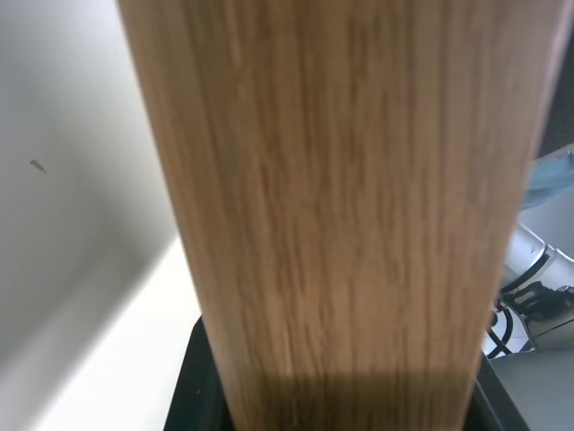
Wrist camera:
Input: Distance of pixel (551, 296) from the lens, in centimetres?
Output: Approximately 30.5 centimetres.
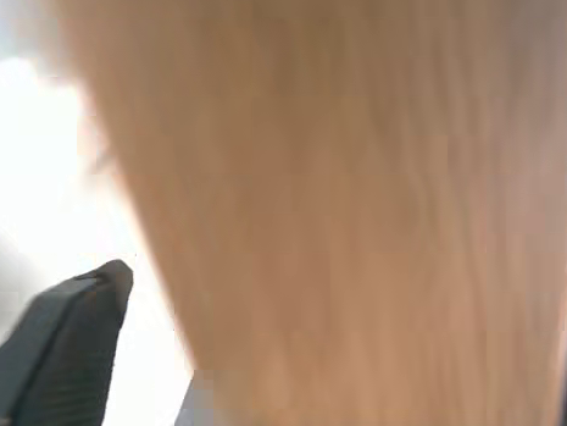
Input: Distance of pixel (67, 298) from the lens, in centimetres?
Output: Approximately 7.2 centimetres.
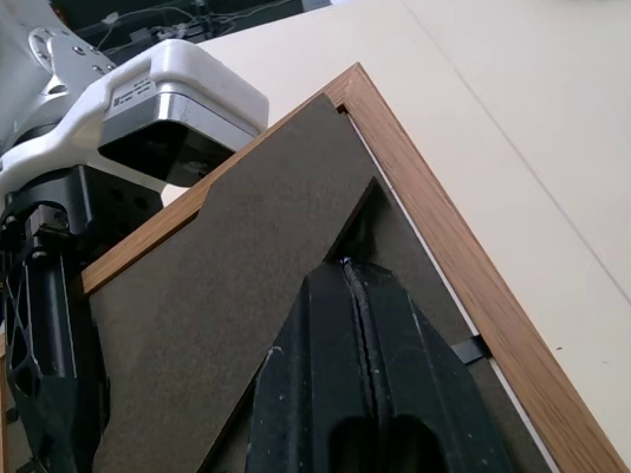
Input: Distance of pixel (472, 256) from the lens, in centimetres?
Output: Approximately 9.7 centimetres.
